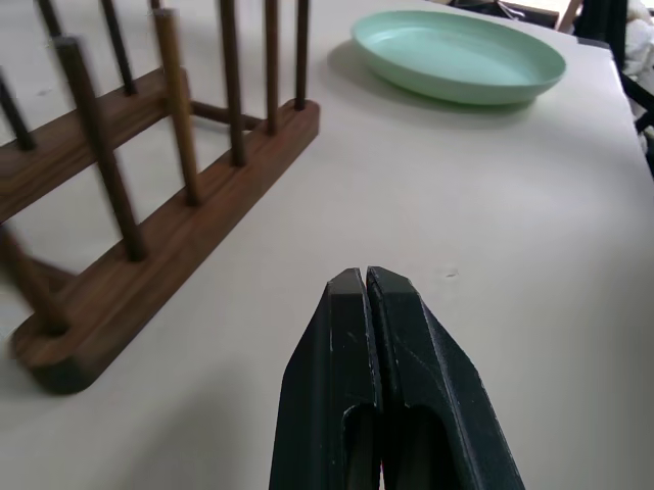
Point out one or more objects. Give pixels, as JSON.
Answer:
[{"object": "wooden dish rack", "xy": [143, 203]}]

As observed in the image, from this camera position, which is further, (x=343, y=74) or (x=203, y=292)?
(x=343, y=74)

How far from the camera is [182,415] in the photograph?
0.131m

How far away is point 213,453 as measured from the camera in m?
0.123

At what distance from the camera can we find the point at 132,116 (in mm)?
247

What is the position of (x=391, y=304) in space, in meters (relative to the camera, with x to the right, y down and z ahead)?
(0.012, 0.011, 0.077)

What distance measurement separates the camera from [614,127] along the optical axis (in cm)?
33.4

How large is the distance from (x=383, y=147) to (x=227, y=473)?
8.32 inches

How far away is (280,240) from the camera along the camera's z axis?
0.647 ft

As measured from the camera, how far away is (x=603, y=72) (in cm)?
42.3

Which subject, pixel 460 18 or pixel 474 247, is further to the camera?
pixel 460 18

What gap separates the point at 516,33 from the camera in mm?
415

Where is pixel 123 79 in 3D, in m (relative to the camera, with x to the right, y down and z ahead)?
(-0.132, -0.108, 0.257)

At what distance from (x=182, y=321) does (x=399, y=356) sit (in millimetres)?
116

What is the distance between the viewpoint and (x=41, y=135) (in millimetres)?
215

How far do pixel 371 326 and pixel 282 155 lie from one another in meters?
0.175

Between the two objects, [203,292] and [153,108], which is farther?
[153,108]

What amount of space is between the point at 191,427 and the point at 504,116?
12.32 inches
